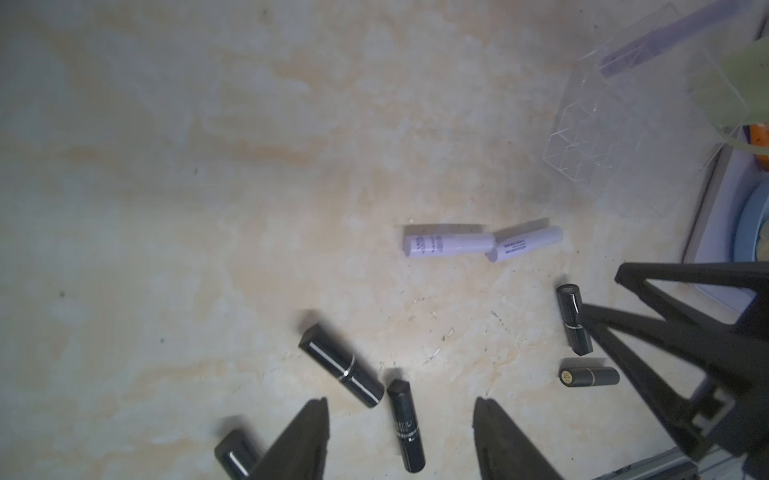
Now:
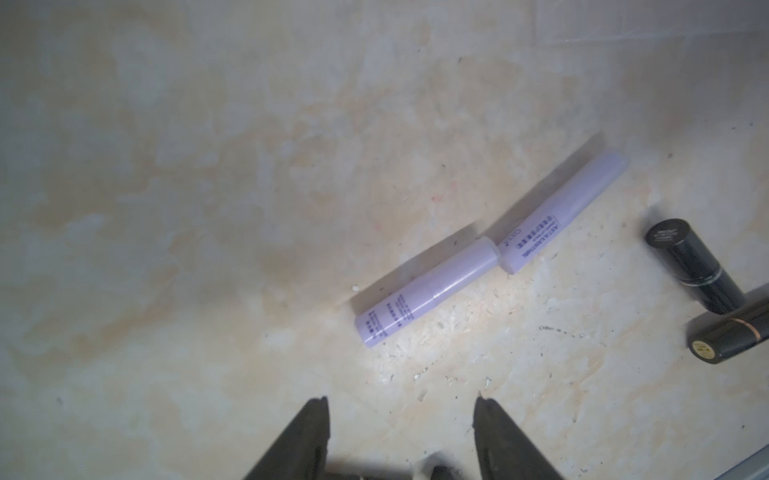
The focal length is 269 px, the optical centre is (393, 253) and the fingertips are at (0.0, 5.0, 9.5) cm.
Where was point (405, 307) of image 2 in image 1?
[441, 242]
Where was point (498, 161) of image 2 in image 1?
[507, 201]
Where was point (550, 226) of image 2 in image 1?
[522, 244]
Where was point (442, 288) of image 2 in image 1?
[461, 244]
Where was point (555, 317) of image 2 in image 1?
[501, 309]
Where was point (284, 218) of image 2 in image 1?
[398, 156]
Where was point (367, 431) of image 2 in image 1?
[370, 322]
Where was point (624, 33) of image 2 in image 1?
[575, 178]
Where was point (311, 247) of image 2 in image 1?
[401, 181]
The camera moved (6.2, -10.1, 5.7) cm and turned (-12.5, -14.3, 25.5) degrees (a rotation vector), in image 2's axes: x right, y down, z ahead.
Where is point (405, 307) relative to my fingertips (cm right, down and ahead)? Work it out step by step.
Match in image 1: (441, 242)
Lens distortion: small
Corrected for the turn = (441, 242) rotated by (12.5, 14.3, -25.5) degrees = (492, 142)
Disparity in y = 142 − 307 = -165 px
Pixels from centre = 142 − 253 = -111 px
Depth = (focal length × move down − pixels from centre × move ahead) / disparity = (269 × (-10.1) − (-111) × 5.7) / (-165) = (-2716.9 − (-632.7)) / (-165) = -2084.2 / (-165) = 12.6 cm
Right of the camera ≈ 0.5 cm
Down from the camera ≈ 2.4 cm
From the fingertips = (right, down, depth) − fingertips = (0.5, 2.4, 12.6) − (0.0, 5.0, 9.5) = (0.5, -2.6, 3.1) cm
If I closed now, would that point be between the fingertips? no
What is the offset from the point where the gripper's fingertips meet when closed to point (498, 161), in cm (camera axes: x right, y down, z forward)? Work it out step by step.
Match in image 1: (507, 201)
Lens distortion: small
Corrected for the turn = (507, 201) rotated by (12.5, 14.3, -25.5) degrees = (553, 51)
Disparity in y = 51 − 161 = -110 px
Pixels from centre = 51 − 253 = -202 px
Depth = (focal length × move down − pixels from centre × move ahead) / disparity = (269 × (-10.1) − (-202) × 5.7) / (-110) = (-2716.9 − (-1151.4)) / (-110) = -1565.5 / (-110) = 14.2 cm
Right of the camera ≈ 5.6 cm
Down from the camera ≈ -4.6 cm
From the fingertips = (right, down, depth) − fingertips = (5.6, -4.6, 14.2) − (0.0, 5.0, 9.5) = (5.6, -9.6, 4.7) cm
If I closed now, would that point be between the fingertips? no
